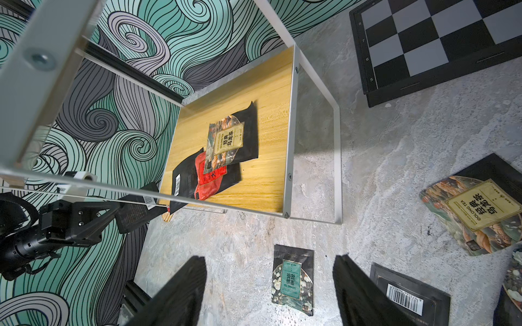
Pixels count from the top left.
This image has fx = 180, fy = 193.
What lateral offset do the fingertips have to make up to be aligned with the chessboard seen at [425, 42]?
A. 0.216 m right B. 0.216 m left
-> A. 0.216 m right
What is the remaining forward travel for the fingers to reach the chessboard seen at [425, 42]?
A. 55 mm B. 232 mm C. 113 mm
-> B. 232 mm
